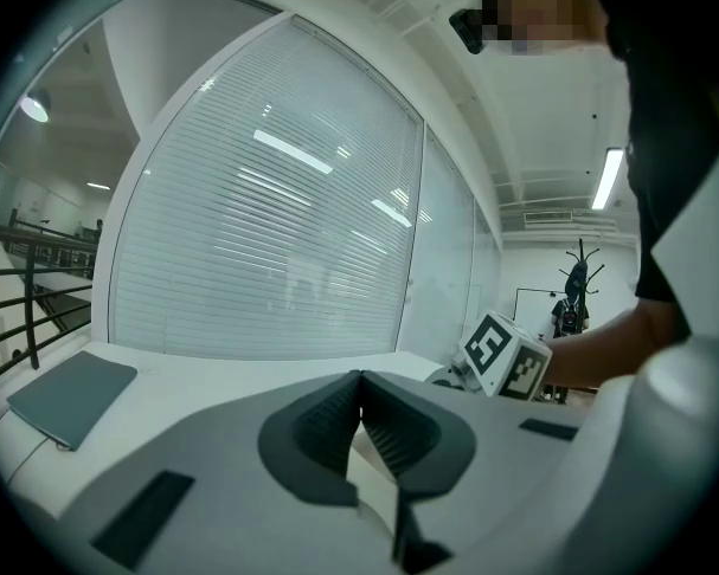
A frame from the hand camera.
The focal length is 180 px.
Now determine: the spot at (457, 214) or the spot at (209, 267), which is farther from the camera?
The spot at (457, 214).
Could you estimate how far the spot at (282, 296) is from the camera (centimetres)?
53 cm.
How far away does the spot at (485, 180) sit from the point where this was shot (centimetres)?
205 cm.
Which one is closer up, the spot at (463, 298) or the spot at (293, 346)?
The spot at (293, 346).
